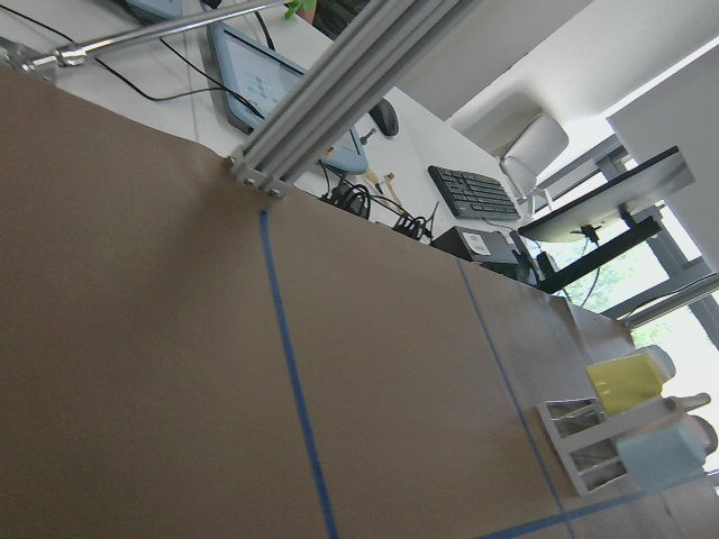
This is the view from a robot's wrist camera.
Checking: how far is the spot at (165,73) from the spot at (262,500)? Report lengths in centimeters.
59.7 cm.
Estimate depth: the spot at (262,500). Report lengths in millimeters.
379 mm.
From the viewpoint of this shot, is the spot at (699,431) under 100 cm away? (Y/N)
Y.
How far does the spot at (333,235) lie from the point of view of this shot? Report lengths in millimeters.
626 mm.
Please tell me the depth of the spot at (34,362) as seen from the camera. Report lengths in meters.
0.318 m.
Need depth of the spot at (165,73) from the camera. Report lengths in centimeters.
72.6 cm.
